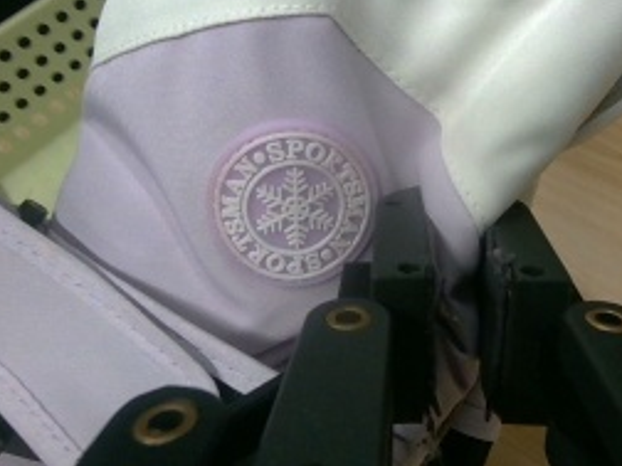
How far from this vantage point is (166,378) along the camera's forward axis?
0.081m

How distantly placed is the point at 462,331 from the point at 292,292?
1.17 inches

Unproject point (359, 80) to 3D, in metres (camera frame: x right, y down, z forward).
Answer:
(0.008, -0.024, 0.084)

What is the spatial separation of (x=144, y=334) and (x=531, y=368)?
57mm

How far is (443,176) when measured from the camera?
87mm

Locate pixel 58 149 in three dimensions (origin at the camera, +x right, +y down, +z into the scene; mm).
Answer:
(-184, -63, 426)

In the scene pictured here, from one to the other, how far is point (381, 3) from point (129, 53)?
40 millimetres

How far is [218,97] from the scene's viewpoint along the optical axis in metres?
0.083

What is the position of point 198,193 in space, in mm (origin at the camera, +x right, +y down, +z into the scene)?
(-17, -6, 86)

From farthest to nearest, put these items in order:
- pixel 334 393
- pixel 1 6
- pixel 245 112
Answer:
pixel 1 6, pixel 245 112, pixel 334 393

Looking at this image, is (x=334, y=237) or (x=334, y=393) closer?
(x=334, y=393)

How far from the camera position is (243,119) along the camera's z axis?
83mm

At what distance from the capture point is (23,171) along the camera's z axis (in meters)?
0.424

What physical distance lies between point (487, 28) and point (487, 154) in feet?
0.064

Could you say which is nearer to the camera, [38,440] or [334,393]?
[334,393]

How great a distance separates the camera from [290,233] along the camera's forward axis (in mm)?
87

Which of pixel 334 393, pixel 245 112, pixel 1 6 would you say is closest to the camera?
pixel 334 393

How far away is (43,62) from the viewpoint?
16.13 inches

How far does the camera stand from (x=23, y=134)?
1.384ft

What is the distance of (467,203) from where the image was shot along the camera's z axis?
8.6 cm

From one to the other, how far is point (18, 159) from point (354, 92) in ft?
1.341
